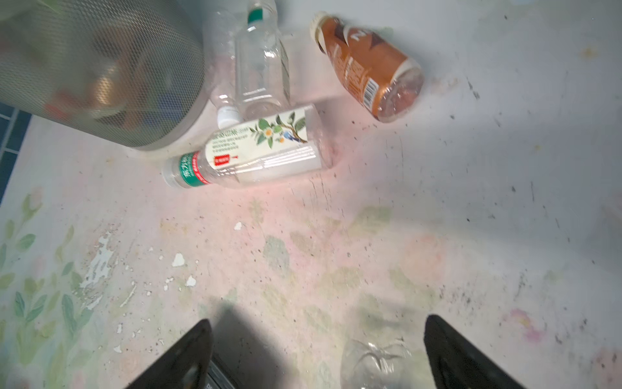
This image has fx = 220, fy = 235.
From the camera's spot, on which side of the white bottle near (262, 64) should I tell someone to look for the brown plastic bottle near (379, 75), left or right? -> right
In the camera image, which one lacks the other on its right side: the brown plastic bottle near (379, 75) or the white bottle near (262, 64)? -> the brown plastic bottle
